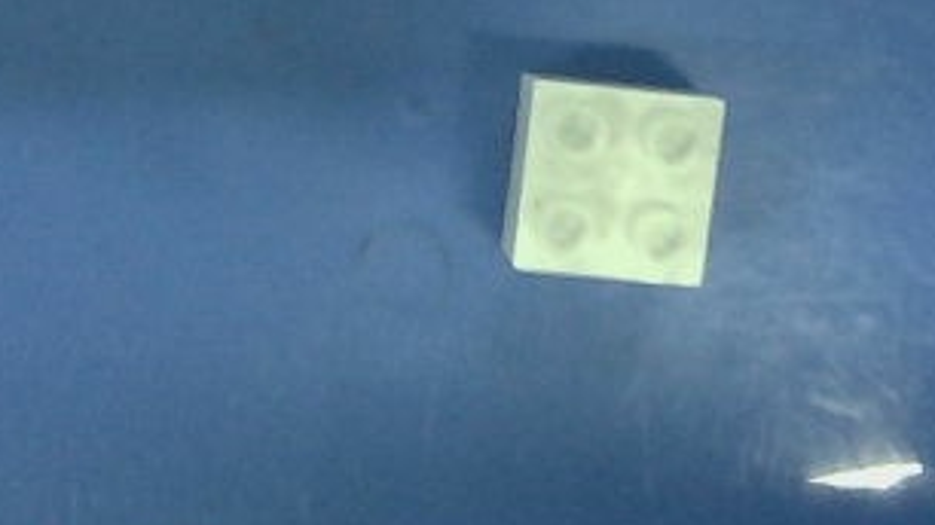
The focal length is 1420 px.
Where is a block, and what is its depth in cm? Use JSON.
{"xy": [612, 175], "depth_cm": 23.2}
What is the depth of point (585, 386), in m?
0.26
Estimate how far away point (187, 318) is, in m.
0.25
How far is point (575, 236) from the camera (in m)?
0.23
